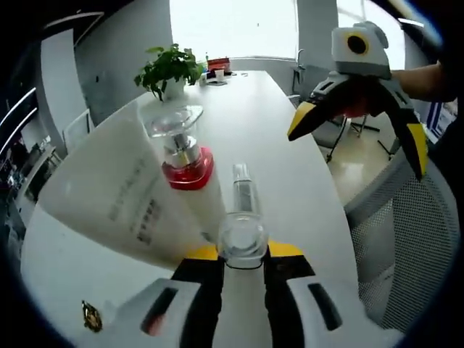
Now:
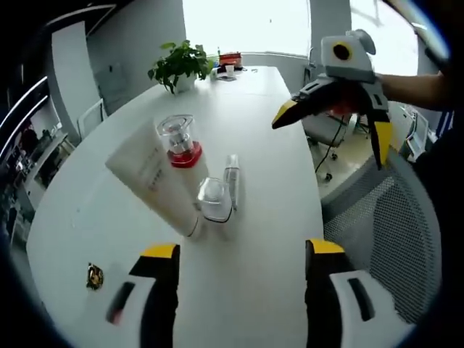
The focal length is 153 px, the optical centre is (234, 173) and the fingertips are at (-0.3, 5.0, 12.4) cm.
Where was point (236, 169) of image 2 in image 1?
[248, 182]
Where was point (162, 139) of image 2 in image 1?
[152, 143]
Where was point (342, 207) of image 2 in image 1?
[366, 215]
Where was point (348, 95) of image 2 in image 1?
[365, 94]
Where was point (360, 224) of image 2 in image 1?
[386, 230]
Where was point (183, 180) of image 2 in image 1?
[189, 206]
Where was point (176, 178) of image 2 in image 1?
[179, 208]
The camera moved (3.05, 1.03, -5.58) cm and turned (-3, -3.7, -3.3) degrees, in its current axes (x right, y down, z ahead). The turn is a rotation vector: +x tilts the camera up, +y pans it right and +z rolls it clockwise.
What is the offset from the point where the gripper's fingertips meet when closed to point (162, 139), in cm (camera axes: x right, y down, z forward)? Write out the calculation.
Match in image 1: (152, 143)
Lens distortion: too large to triangulate
Depth ≈ 13.5 cm
Right of the camera ≈ -7.1 cm
Down from the camera ≈ -3.3 cm
Offset = (right, down, depth) − fingertips = (-7.1, -3.3, 13.5) − (-0.3, 5.0, 12.4) = (-6.8, -8.3, 1.1) cm
Would the fingertips close on that exact spot? no
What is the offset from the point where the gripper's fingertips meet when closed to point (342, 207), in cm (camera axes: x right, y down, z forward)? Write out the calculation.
Match in image 1: (366, 215)
Lens distortion: too large to triangulate
Depth ≈ 21.8 cm
Right of the camera ≈ 19.3 cm
Down from the camera ≈ 6.2 cm
Offset = (right, down, depth) − fingertips = (19.3, 6.2, 21.8) − (-0.3, 5.0, 12.4) = (19.6, 1.2, 9.4) cm
Would the fingertips close on that exact spot? no
